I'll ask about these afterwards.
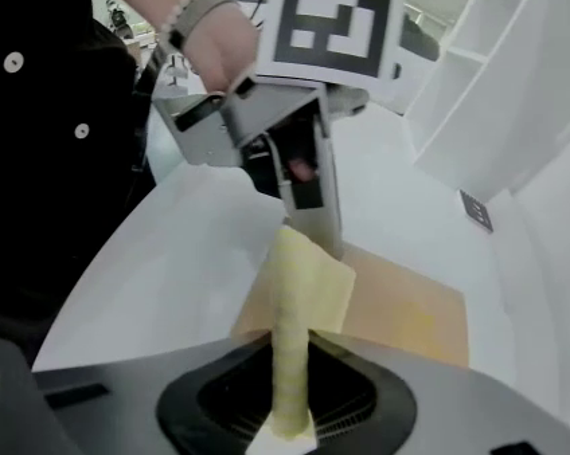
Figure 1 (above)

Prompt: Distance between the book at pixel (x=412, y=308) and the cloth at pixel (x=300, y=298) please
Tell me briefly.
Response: 127 mm

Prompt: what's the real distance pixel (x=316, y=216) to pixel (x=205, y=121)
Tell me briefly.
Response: Straight line: 93 mm.

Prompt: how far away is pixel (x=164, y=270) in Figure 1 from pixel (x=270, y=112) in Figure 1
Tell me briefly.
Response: Roughly 165 mm in a straight line.

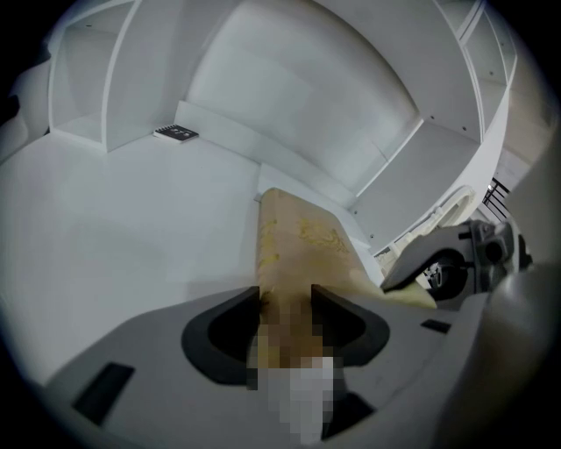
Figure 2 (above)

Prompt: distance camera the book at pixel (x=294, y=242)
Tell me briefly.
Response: Looks like 149 mm.

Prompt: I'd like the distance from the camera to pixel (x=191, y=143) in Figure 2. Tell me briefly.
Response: The depth is 256 mm.

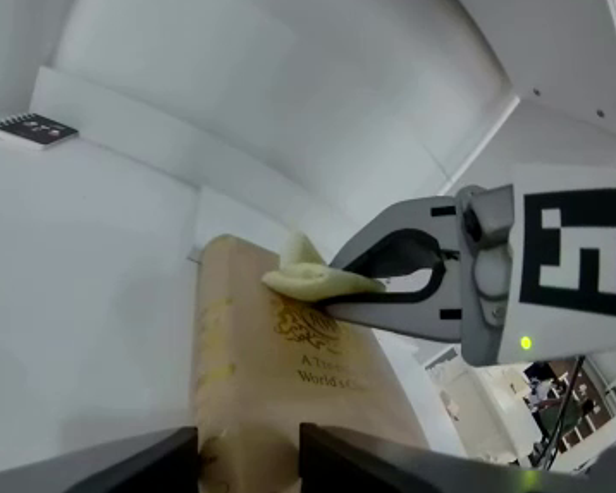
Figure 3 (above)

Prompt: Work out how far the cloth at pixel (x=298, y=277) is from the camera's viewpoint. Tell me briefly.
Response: The cloth at pixel (x=298, y=277) sits about 174 mm away.

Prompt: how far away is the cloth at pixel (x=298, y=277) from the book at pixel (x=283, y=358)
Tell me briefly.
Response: Looks like 57 mm.

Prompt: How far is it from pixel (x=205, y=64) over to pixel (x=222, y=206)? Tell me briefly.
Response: They're about 211 mm apart.

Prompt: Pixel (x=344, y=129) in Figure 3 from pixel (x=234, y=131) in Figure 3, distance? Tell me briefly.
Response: Straight line: 178 mm.

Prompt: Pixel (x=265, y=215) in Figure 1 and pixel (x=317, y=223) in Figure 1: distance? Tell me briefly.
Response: Somewhere around 112 mm.

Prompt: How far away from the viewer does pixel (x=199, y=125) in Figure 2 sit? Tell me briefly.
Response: About 282 mm from the camera.

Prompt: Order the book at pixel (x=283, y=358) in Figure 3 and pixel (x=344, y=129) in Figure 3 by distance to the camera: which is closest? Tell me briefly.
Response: It looks like the book at pixel (x=283, y=358) in Figure 3 is nearer.

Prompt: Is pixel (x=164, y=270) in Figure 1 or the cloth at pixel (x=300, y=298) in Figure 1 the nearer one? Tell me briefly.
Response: The cloth at pixel (x=300, y=298) in Figure 1 is closer to the camera.

